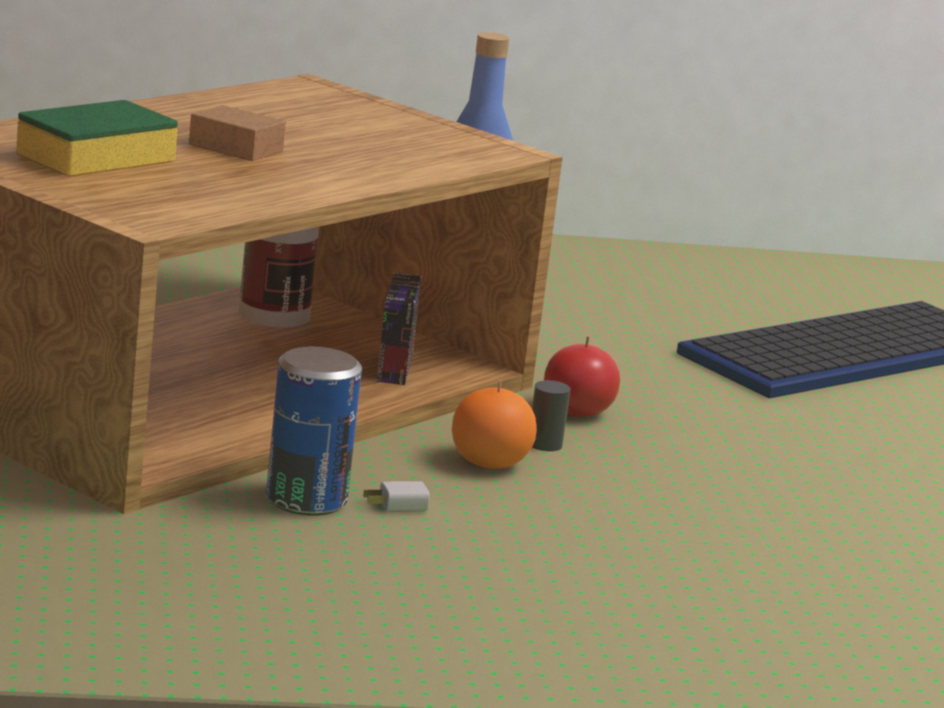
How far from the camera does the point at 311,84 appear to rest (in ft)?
7.94

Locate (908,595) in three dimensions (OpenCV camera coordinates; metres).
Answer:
(0.345, 0.191, 2.000)

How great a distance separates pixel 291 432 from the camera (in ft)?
6.52

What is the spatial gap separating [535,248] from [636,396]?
178 millimetres

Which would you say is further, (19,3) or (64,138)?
(19,3)

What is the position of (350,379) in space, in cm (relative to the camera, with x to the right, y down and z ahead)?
(-9.5, 2.0, 198.0)

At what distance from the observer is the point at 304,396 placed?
197.4cm

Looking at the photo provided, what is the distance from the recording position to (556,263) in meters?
2.72

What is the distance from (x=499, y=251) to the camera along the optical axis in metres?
2.32

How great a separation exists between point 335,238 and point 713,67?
0.55 m

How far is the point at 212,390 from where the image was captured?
7.221 feet

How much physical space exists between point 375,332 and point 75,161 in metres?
0.45

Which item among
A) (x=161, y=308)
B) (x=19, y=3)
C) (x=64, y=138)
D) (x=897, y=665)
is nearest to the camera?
(x=897, y=665)

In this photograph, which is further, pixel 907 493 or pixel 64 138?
pixel 907 493

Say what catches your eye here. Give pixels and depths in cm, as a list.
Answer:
- sponge (96, 137): 204.4 cm
- cylinder (550, 414): 218.9 cm

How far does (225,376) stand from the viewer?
223.7 centimetres

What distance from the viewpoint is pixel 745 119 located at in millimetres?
2805

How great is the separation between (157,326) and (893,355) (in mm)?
727
